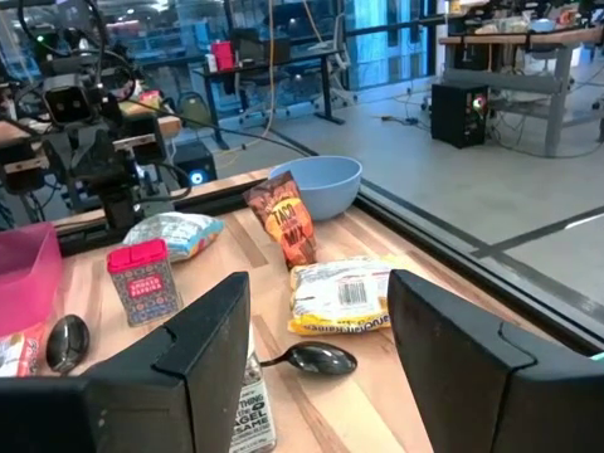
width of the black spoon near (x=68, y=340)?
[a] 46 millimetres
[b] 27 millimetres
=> a
